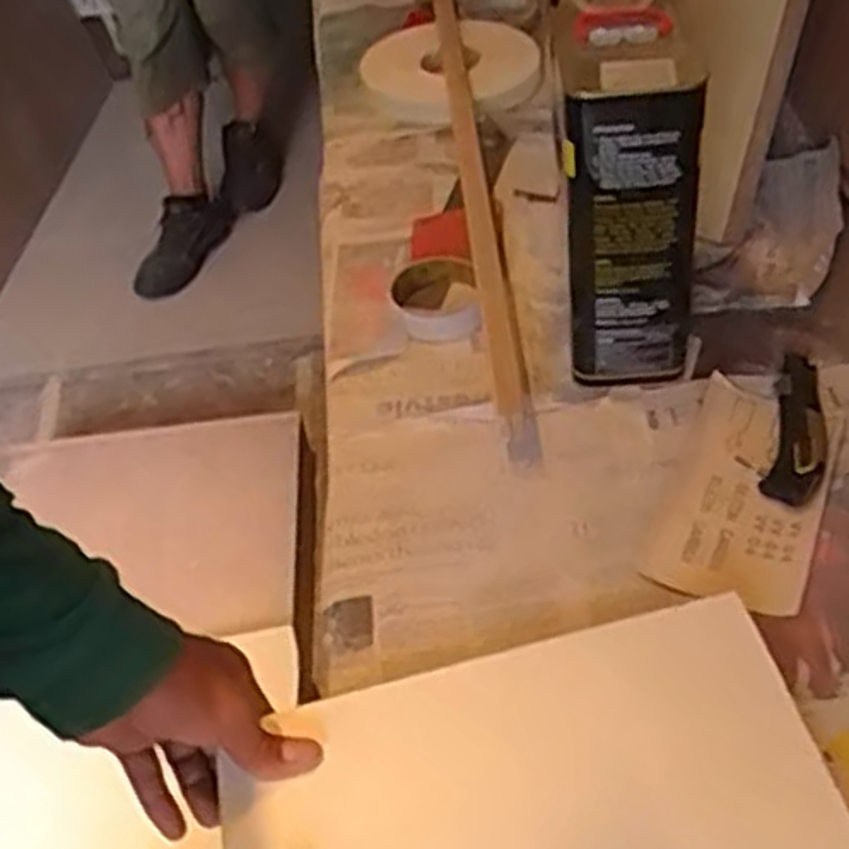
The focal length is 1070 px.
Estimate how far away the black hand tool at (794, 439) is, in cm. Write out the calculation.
Edges: (808, 358), (783, 505)
Real size across the line of sight: about 10.5 cm
Size in pixels = sqrt((808 - 783)^2 + (505 - 358)^2) = 149 px
Distance = focal length * real size / size in pixels = 1070 * 10.5 / 149 = 75.4 cm
